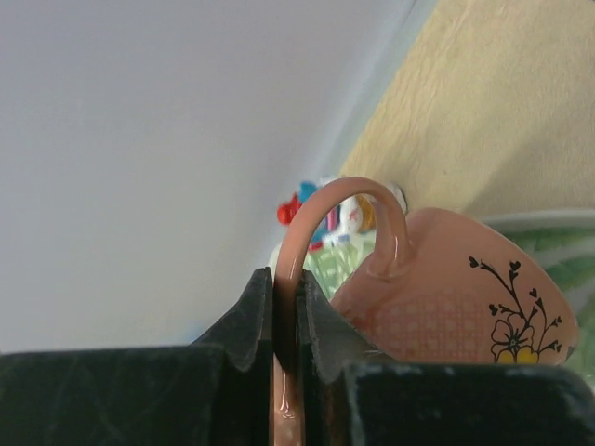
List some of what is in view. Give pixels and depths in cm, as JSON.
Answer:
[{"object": "black flower drawing", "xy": [509, 338], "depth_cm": 12.4}]

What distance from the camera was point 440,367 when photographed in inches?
1.27

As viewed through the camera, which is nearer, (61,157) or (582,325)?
(582,325)

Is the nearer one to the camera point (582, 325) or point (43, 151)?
point (582, 325)

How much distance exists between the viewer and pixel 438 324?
123mm

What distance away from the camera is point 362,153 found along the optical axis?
28.1 centimetres

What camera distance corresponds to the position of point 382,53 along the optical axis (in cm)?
28.5

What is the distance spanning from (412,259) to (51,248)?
0.955 feet

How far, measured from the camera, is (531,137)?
182 mm

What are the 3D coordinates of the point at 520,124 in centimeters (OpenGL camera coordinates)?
(10.2, 4.5, -18.6)

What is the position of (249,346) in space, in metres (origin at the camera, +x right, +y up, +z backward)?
(-0.009, -0.022, -0.073)

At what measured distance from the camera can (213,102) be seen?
0.876 ft

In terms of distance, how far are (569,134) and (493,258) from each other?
81 millimetres

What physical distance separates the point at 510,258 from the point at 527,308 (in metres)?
0.016

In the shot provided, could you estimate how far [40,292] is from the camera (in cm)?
34.4

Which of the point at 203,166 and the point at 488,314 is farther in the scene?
the point at 203,166

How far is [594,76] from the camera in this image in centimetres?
16.0
